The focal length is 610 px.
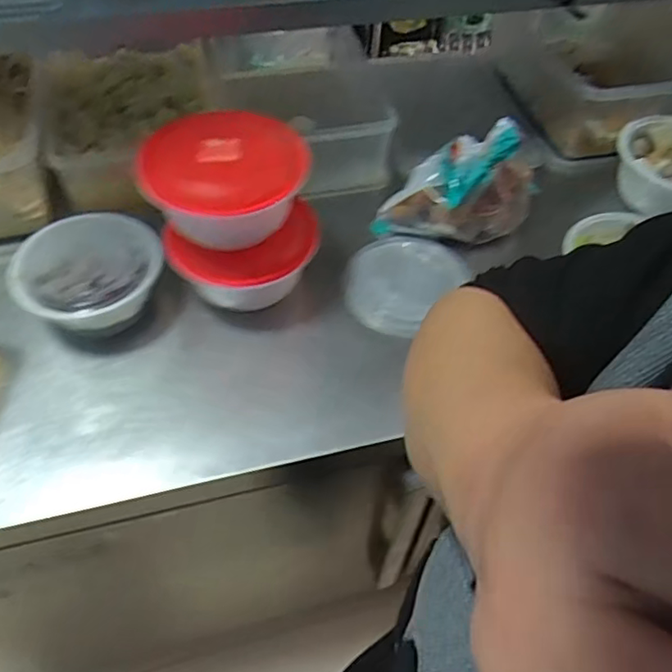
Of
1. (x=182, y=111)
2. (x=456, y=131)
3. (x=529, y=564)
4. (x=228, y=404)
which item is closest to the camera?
(x=529, y=564)

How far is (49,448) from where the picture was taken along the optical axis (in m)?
0.671

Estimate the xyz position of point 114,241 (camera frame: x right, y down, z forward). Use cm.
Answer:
(-27.7, -11.8, 76.4)

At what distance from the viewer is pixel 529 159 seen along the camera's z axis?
968 millimetres

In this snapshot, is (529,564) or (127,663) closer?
(529,564)

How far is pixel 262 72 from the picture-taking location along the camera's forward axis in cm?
108.7

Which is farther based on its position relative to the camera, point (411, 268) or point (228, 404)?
point (411, 268)

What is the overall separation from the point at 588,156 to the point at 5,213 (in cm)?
86.9

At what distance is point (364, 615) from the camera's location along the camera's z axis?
135.0 cm

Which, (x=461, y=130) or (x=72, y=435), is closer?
(x=72, y=435)

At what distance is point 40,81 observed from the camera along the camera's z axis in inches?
38.15

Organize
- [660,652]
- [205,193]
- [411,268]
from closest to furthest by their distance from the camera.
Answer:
1. [660,652]
2. [205,193]
3. [411,268]

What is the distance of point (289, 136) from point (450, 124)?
1.589 ft

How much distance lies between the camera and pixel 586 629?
0.313 ft

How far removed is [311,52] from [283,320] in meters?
0.531

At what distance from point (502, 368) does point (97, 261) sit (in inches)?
23.92

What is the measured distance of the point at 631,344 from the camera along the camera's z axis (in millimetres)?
232

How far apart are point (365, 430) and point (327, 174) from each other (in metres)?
0.402

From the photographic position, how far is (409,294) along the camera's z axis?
807mm

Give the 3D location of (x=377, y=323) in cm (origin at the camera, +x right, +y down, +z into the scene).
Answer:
(5.3, -1.6, 78.9)

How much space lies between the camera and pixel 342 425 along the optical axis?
2.299 feet

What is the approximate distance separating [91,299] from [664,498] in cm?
69.2

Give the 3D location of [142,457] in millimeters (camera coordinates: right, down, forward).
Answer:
(-209, 131, 659)
